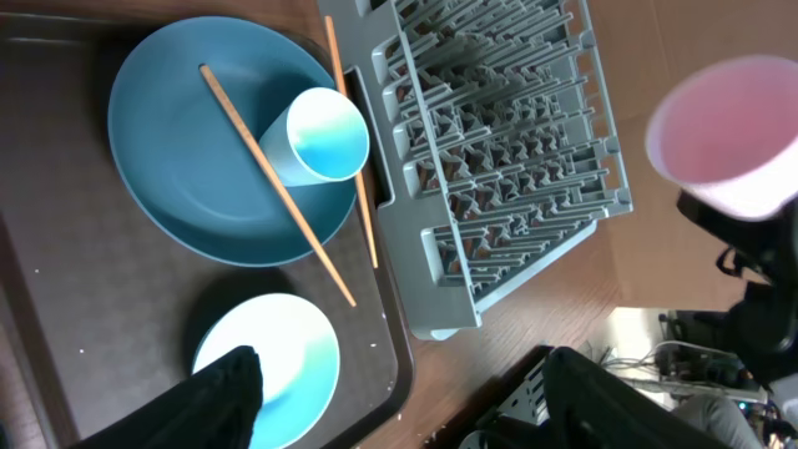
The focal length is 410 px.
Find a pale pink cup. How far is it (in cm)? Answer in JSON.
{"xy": [721, 142], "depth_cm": 21.6}
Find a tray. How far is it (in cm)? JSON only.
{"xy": [109, 306], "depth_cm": 28.8}
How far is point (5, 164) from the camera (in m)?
0.261
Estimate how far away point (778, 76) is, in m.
0.204
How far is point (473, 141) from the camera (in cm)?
56.1
